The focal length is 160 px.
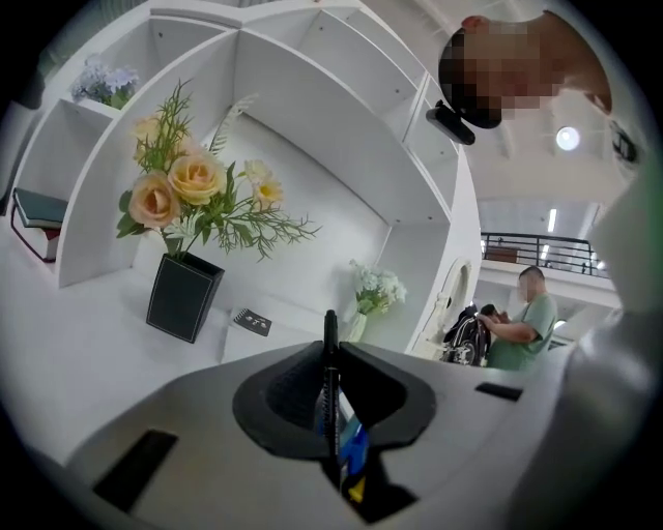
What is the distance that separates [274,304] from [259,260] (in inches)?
5.19

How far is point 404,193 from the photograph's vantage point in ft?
1.326

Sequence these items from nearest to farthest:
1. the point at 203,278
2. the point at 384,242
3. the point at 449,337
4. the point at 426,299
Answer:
the point at 203,278 < the point at 426,299 < the point at 384,242 < the point at 449,337

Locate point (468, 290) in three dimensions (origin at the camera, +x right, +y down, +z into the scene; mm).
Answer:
(1418, 262, 1290)

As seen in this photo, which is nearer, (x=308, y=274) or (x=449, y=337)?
(x=308, y=274)

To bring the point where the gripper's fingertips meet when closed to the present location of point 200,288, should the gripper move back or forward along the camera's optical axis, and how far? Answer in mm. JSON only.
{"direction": "forward", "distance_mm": 79}

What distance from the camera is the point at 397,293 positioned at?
40.1cm

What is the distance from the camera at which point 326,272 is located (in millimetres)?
511

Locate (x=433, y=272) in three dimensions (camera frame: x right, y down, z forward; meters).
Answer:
(0.296, 0.023, 0.402)

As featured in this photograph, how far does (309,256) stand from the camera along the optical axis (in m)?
0.476

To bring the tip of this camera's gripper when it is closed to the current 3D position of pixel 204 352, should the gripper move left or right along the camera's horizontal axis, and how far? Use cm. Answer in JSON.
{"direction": "left", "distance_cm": 20.5}

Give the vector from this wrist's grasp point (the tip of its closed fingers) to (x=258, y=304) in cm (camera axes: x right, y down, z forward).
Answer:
(-20.5, 5.7, 29.2)

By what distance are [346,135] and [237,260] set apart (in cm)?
41.1

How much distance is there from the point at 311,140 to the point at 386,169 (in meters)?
0.218

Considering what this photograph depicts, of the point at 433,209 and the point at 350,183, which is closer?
the point at 433,209

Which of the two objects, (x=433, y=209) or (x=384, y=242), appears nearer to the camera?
(x=433, y=209)

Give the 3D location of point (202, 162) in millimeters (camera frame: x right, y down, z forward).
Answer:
(-92, -74, 82)

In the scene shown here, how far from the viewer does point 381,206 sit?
52.4 cm

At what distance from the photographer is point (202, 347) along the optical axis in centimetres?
19.5

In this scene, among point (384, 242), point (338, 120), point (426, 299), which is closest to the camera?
point (338, 120)

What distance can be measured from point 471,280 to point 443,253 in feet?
4.860

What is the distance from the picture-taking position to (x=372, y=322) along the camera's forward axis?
1.603 ft

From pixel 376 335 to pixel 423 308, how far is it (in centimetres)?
16.5

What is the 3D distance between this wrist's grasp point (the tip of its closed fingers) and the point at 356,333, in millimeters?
395

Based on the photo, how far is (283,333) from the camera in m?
0.370

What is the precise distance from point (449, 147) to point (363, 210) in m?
0.433

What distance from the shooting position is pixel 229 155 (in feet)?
1.076
